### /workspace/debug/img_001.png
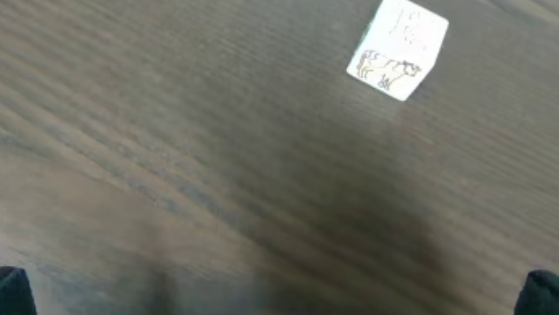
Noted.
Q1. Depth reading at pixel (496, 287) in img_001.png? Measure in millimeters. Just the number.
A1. 212

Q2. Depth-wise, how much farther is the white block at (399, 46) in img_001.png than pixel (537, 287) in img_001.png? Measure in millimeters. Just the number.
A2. 124

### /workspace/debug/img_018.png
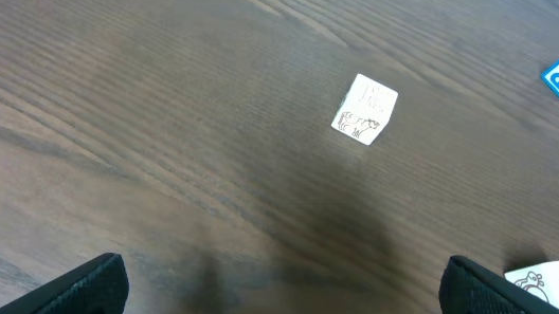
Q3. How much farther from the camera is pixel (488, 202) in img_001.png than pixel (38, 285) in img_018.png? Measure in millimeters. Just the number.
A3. 69

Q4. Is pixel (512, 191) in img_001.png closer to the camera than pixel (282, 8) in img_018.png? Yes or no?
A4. Yes.

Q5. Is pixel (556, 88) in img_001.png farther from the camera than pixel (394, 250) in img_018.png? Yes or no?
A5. Yes.

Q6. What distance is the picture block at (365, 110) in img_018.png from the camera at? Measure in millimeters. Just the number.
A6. 216

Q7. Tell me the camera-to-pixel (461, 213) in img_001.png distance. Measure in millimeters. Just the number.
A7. 222

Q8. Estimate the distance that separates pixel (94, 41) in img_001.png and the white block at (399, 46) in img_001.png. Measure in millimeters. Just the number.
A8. 127

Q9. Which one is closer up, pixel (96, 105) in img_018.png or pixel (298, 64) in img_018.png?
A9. pixel (96, 105) in img_018.png

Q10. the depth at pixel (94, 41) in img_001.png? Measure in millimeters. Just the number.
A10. 216

